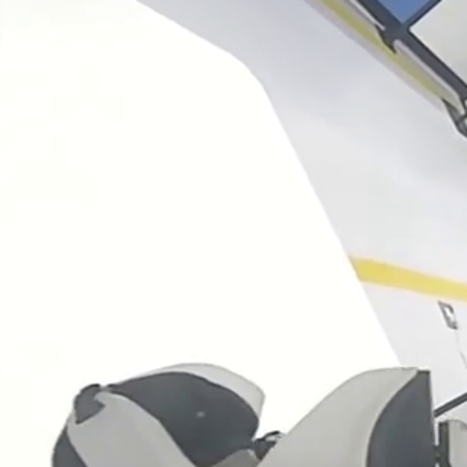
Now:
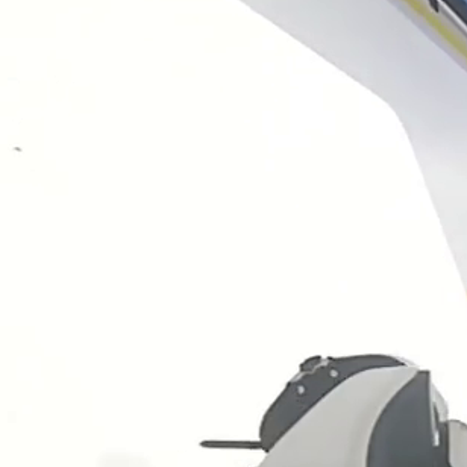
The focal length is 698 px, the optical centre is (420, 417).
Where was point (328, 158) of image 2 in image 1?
[181, 124]
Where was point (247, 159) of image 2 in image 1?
[88, 131]
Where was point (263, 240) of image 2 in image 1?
[114, 216]
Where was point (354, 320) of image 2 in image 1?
[226, 294]
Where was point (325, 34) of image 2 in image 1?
out of view
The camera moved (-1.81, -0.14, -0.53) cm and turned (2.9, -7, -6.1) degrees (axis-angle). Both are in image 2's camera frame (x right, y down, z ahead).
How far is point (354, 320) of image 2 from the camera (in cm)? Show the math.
In image 1: (226, 294)
Lens distortion: small
With the camera's turn undone = (226, 294) rotated by (-2.9, 7, 6.1) degrees = (328, 318)
Disparity in x = 328 - 354 = -26 px
Pixels from centre = 328 - 420 = -92 px
Depth = (focal length * move right - pixels from centre * move ahead) / disparity = (698 * (-1.81) - (-92) * (-0.53)) / (-26) = (-1263.38 - 48.76) / (-26) = -1312.14 / (-26) = 50.5 cm
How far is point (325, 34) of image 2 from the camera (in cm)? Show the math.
In image 1: out of view, so can't triangulate
Depth by eye: about 194.7 cm
